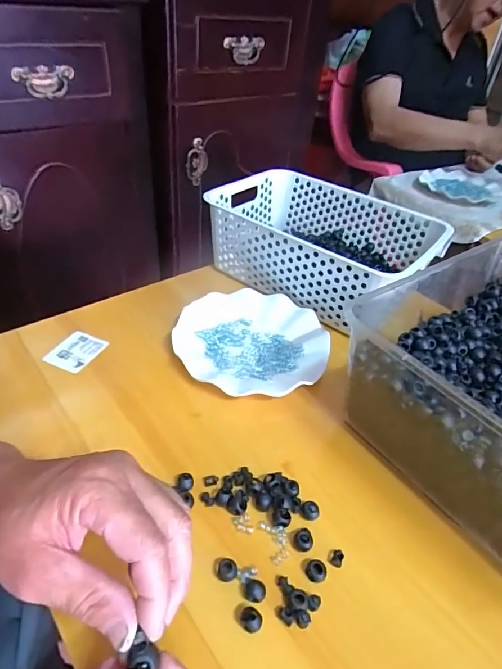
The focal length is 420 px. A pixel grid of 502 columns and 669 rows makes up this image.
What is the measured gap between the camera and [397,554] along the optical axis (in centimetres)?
34.2

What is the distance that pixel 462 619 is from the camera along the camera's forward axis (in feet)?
1.027

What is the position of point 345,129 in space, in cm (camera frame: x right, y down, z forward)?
(28.9, -63.0, 129.1)

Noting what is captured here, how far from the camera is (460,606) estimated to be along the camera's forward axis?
318 mm

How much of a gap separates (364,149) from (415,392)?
1073 mm

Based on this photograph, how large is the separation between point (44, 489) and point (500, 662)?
0.328 metres

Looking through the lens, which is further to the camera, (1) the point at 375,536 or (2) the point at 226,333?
(2) the point at 226,333

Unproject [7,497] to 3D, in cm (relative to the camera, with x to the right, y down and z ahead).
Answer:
(-12.5, 8.4, 21.6)

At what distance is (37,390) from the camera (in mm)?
455

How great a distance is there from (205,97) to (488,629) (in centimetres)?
84.9

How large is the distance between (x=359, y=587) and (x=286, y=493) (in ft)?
0.291

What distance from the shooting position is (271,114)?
0.910 metres

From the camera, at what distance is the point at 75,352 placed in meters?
0.495

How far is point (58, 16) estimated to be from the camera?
0.611 m

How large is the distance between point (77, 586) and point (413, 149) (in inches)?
45.38

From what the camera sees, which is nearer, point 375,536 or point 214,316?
point 375,536

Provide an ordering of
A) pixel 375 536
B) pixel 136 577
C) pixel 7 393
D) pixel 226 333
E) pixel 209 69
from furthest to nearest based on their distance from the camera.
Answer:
pixel 209 69, pixel 226 333, pixel 7 393, pixel 375 536, pixel 136 577

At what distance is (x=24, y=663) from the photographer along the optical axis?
337mm

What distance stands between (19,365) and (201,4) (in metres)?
0.633

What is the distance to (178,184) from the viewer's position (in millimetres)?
867

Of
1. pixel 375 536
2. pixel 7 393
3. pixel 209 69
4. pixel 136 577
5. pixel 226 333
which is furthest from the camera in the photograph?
pixel 209 69

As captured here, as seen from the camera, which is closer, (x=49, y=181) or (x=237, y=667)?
(x=237, y=667)

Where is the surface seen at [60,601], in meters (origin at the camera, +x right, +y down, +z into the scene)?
(-0.092, 0.130, 0.204)
